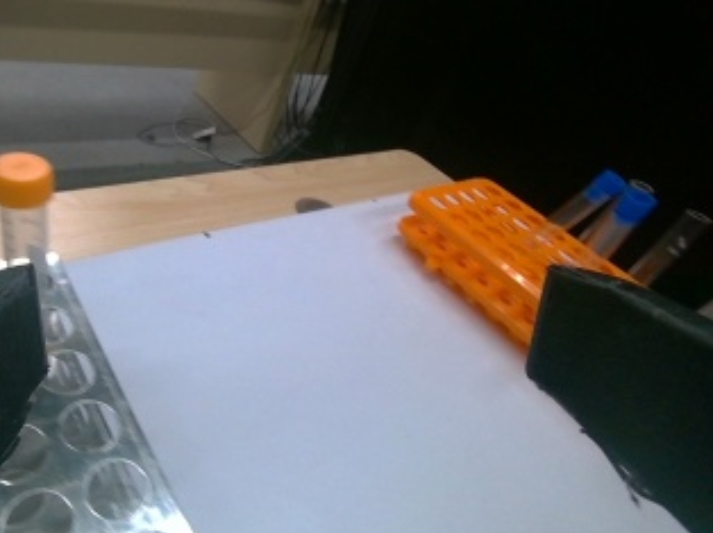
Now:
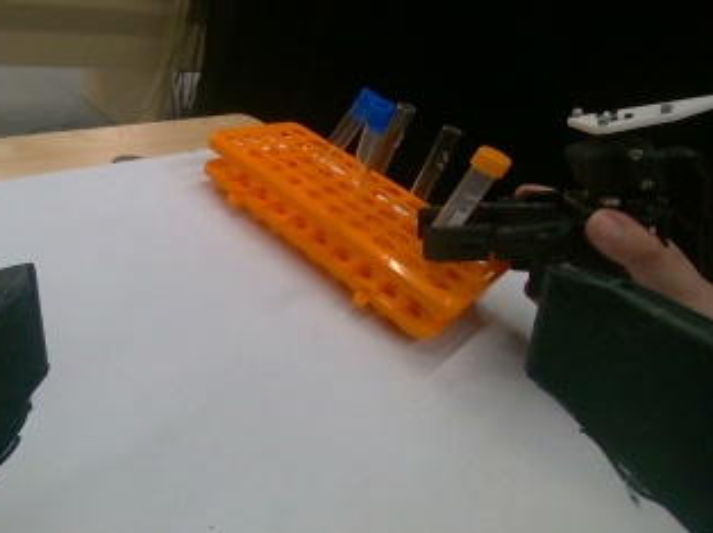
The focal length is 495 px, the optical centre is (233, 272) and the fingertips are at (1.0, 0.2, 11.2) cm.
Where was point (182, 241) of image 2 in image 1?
[387, 308]
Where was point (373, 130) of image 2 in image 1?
[624, 222]
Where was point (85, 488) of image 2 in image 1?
out of view
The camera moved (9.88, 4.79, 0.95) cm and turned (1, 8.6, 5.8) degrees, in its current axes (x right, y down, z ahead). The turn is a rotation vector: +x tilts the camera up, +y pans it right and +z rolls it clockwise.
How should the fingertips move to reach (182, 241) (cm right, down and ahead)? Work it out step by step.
Same point in image 1: (387, 308)
Lens distortion: small
Corrected for the turn = (387, 308) rotated by (-1, -8.6, -5.8) degrees = (312, 304)
Parallax in x = 312 - 182 = 130 px
Pixels from centre = 312 - 233 = 79 px
Depth = (focal length * move right - pixels from centre * move ahead) / parallax = (495 * 9.88 - 79 * 0.95) / 130 = (4890.6 - 75.05) / 130 = 4815.55 / 130 = 37.0 cm
Right of the camera = (x - centre x) * depth / focal length = (182 - 233) * 37.0 / 495 = -3.8 cm
Down from the camera = (y - centre y) * depth / focal length = (241 - 272) * 37.0 / 495 = -2.3 cm
From the fingertips = (right, down, depth) - fingertips = (-3.8, -2.3, 37.0) - (1.0, 0.2, 11.2) = (-4.8, -2.5, 25.8) cm
Would closing now pinch that exact spot? no
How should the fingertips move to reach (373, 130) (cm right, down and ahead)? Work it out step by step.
Same point in image 1: (624, 222)
Lens distortion: small
Corrected for the turn = (624, 222) rotated by (-1, -8.6, -5.8) degrees = (509, 203)
Parallax in x = 509 - 373 = 136 px
Pixels from centre = 509 - 233 = 276 px
Depth = (focal length * move right - pixels from centre * move ahead) / parallax = (495 * 9.88 - 276 * 0.95) / 136 = (4890.6 - 262.2) / 136 = 4628.4 / 136 = 34.0 cm
Right of the camera = (x - centre x) * depth / focal length = (373 - 233) * 34.0 / 495 = 9.6 cm
Down from the camera = (y - centre y) * depth / focal length = (130 - 272) * 34.0 / 495 = -9.8 cm
From the fingertips = (right, down, depth) - fingertips = (9.6, -9.8, 34.0) - (1.0, 0.2, 11.2) = (8.6, -10.0, 22.8) cm
Would closing now pinch that exact spot? no
